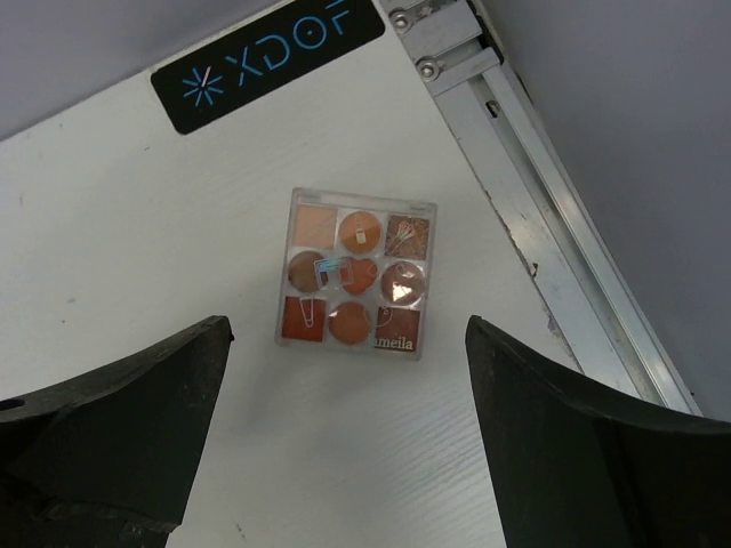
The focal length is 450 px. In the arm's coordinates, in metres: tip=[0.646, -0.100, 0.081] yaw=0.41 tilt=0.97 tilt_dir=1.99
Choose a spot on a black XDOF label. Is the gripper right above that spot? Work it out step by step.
Black XDOF label: pixel (268, 63)
Going straight down, the gripper lands at: (353, 327)
Error right in the picture: about -0.042 m
Error up in the picture: about 0.125 m
Picture right, in the arm's axes = (cos(yaw), sin(yaw)) = (cos(0.41), sin(0.41)) = (0.917, 0.399)
Picture up, in the arm's axes = (-sin(yaw), cos(yaw)) = (-0.399, 0.917)
Move = error right * picture right + error up * picture up = -0.042 * (0.917, 0.399) + 0.125 * (-0.399, 0.917) = (-0.088, 0.098) m
New position = tip + move = (0.646, -0.100) + (-0.088, 0.098) = (0.558, -0.002) m
Distance to move = sqrt((-0.088)^2 + 0.098^2) = 0.132 m
Lined up (within 0.02 m)? 0.132 >= 0.02, so no
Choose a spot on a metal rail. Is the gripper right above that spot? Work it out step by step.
Metal rail: pixel (549, 230)
Going straight down, the gripper lands at: (353, 327)
Error right in the picture: about 0.097 m
Error up in the picture: about 0.048 m
Picture right, in the arm's axes = (cos(yaw), sin(yaw)) = (cos(0.41), sin(0.41)) = (0.917, 0.399)
Picture up, in the arm's axes = (-sin(yaw), cos(yaw)) = (-0.399, 0.917)
Move = error right * picture right + error up * picture up = 0.097 * (0.917, 0.399) + 0.048 * (-0.399, 0.917) = (0.070, 0.083) m
New position = tip + move = (0.646, -0.100) + (0.070, 0.083) = (0.716, -0.017) m
Distance to move = sqrt(0.070^2 + 0.083^2) = 0.109 m
Lined up (within 0.02 m)? 0.109 >= 0.02, so no
